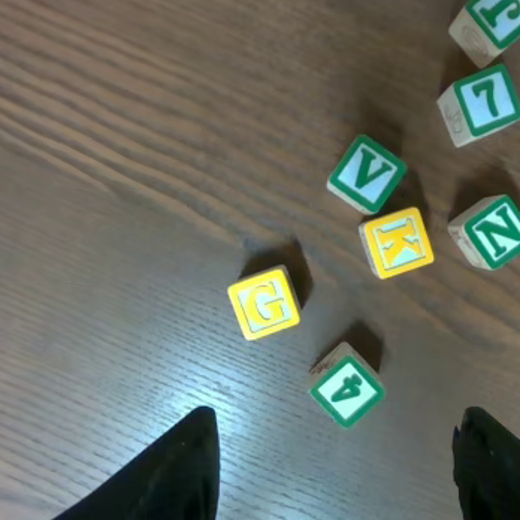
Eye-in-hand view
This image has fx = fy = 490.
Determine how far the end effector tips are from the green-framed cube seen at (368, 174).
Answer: Around 172 millimeters, I'd say.
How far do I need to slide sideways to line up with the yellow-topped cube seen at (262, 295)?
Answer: Maybe 36 millimeters to the left.
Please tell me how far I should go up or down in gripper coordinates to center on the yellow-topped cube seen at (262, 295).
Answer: Move 51 millimeters down.
